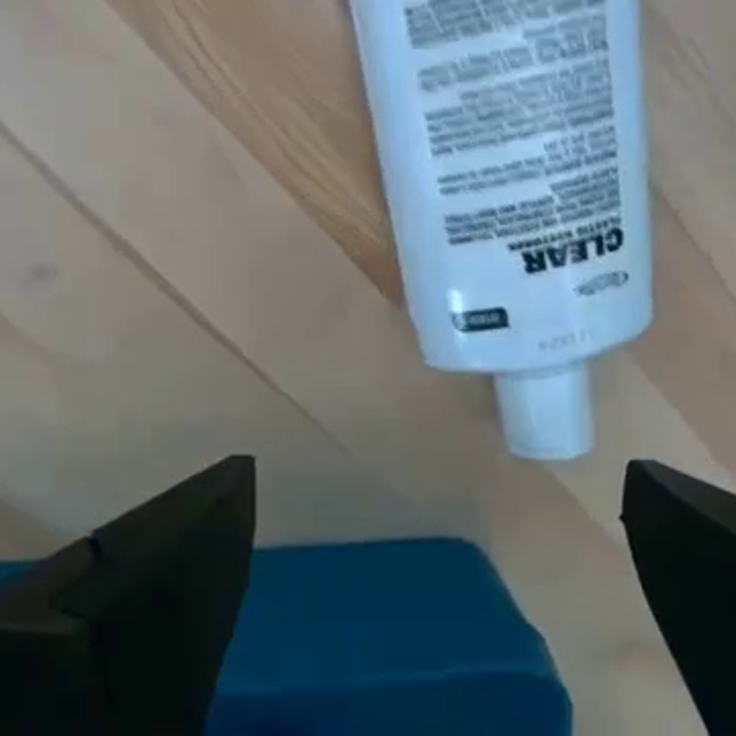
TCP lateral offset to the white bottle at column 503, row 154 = right by 1.8 cm
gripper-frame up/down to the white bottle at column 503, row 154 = up by 4.9 cm
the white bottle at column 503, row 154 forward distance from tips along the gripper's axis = 7.0 cm
